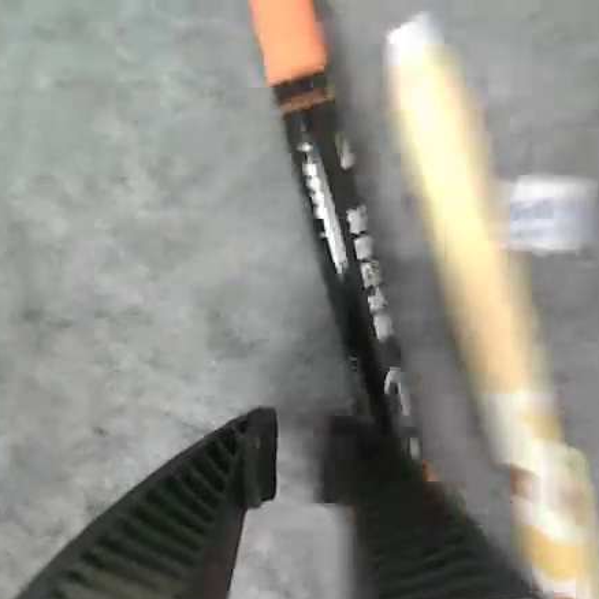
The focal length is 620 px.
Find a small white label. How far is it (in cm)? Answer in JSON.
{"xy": [551, 208], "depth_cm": 11.9}
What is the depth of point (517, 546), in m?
0.142
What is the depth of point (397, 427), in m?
0.127
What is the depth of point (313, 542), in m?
0.139
